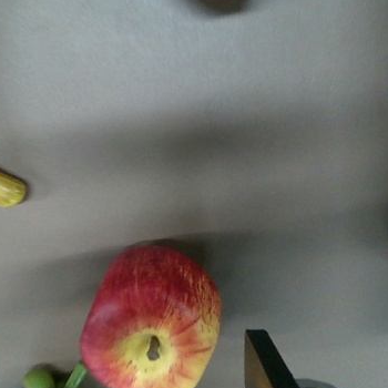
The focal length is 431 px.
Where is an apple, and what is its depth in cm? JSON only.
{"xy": [152, 325], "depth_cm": 19.3}
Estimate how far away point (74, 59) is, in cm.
22.0
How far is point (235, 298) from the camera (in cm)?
25.5
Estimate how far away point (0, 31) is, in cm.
21.8
